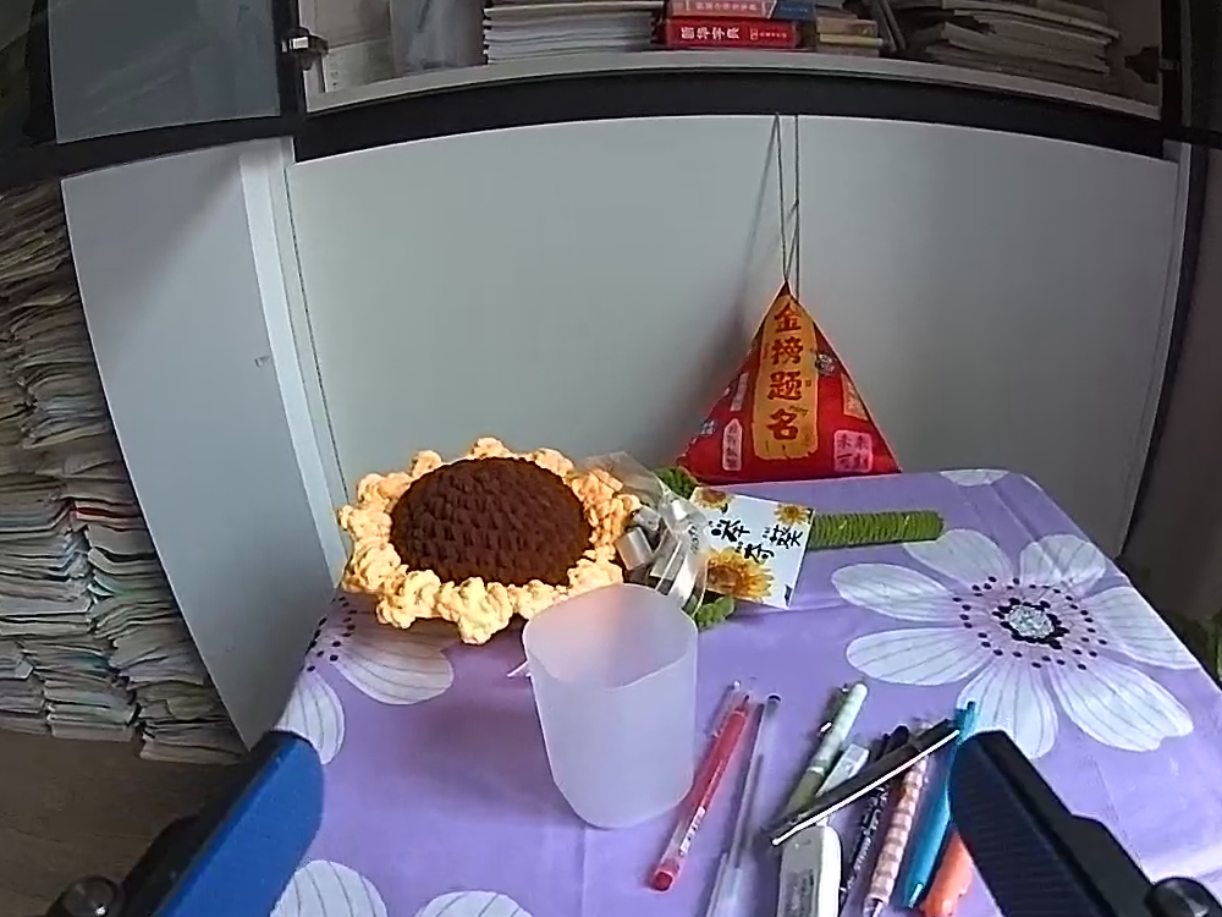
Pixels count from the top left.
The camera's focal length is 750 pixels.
Would a 5 cm gap between the fingers be wide enough for the frosted plastic cup located at (611, 654)?
A) No
B) Yes
Answer: A) No
Quick one: in the image, is the orange marker located at (950, 880) right of the crocheted sunflower located at (482, 538) or left of it?
A) right
B) left
Answer: A) right
In comparison to the crocheted sunflower located at (482, 538), how is the orange marker located at (950, 880) placed relative to the camera: farther or closer?
A) farther
B) closer
Answer: B) closer
The location of the frosted plastic cup located at (611, 654): how do I move the orange marker located at (950, 880) there, using the camera's left/right, up/down and forward/back?
A) right 15.1 cm, up 9.6 cm, forward 6.5 cm
B) right 15.1 cm, down 9.6 cm, forward 6.5 cm
C) left 15.1 cm, up 9.6 cm, forward 6.5 cm
D) left 15.1 cm, down 9.6 cm, forward 6.5 cm
Answer: C) left 15.1 cm, up 9.6 cm, forward 6.5 cm
With the orange marker located at (950, 880) as the destination, does the red triangular pouch located at (787, 417) travel closer to the camera or farther from the camera?
A) farther
B) closer
Answer: B) closer
Horizontal position check: is the red triangular pouch located at (787, 417) right or left of the crocheted sunflower located at (482, 538) in the image?
A) left
B) right
Answer: B) right
Where is the crocheted sunflower located at (482, 538) vertically in the frame compared to the orange marker located at (950, 880), up or down?
A) up
B) down
Answer: A) up
